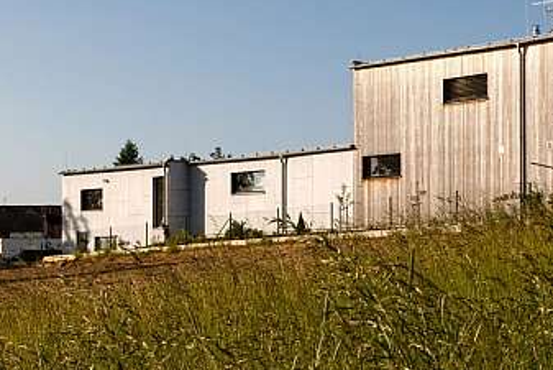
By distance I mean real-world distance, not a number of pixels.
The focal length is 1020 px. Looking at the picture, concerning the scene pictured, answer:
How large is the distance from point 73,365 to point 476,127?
76.3 feet

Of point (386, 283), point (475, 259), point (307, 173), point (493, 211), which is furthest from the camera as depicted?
point (307, 173)

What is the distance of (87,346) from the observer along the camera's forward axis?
397cm

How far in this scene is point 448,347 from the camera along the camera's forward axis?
3.43 metres

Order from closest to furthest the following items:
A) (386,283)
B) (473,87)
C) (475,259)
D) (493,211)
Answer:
(386,283) < (475,259) < (493,211) < (473,87)

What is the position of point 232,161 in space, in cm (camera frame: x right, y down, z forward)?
(-155, -79, 3582)

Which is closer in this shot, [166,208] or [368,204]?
[368,204]

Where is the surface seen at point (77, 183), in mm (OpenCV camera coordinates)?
(-8053, -57, 41537)

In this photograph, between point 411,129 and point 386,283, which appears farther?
point 411,129

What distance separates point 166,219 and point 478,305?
3261 centimetres

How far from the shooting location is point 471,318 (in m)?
3.91

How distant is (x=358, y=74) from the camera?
95.1 feet

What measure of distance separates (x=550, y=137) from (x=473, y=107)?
2460 mm

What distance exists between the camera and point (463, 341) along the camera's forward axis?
3.36 metres

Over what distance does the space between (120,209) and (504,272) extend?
110 feet

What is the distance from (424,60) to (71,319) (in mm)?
22884

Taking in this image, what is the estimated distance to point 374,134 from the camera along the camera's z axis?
28515 millimetres

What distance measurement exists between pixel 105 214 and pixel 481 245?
109ft

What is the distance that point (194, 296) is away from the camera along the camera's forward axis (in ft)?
24.2

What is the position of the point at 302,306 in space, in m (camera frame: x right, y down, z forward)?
(0.16, 0.74, 6.24)

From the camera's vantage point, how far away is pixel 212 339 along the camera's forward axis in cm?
364

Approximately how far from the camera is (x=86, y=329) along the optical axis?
13.4 ft
